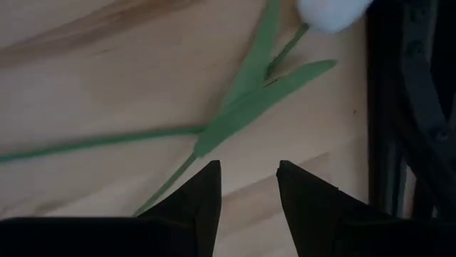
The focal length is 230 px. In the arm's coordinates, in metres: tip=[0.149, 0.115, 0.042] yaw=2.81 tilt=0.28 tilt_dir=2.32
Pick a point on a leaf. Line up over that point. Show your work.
Leaf: at (229, 123)
Going straight down, the gripper lands at: (225, 119)
Offset right in the image ~ 0.002 m
Offset up in the image ~ -0.003 m
Image right, in the arm's axes = (cos(yaw), sin(yaw)) = (cos(2.81), sin(2.81)) = (-0.946, 0.326)
Image up, in the arm's axes = (-sin(yaw), cos(yaw)) = (-0.326, -0.946)
Move = offset right * image right + offset up * image up = 0.002 * (-0.946, 0.326) + (-0.003) * (-0.326, -0.946) = (-0.001, 0.003) m
New position = tip + move = (0.149, 0.115) + (-0.001, 0.003) = (0.148, 0.118) m
Length of the move = sqrt((-0.001)**2 + 0.003**2) = 0.003 m
Lined up already (within 0.02 m)? 0.003 < 0.02, so yes
